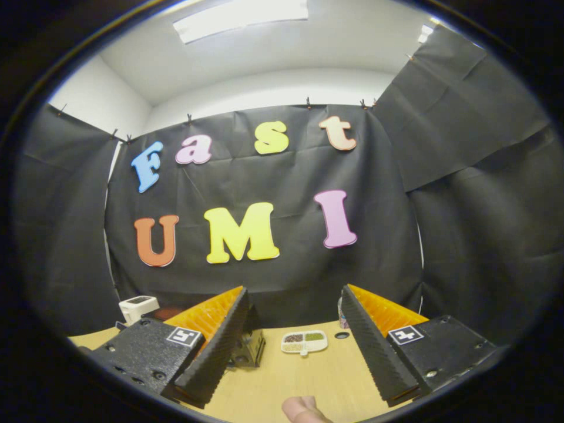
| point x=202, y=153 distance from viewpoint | 94.8 centimetres |
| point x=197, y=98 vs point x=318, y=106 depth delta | 29.3 centimetres |
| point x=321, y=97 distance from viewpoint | 115.2 centimetres |
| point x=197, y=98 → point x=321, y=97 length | 109.2 centimetres |
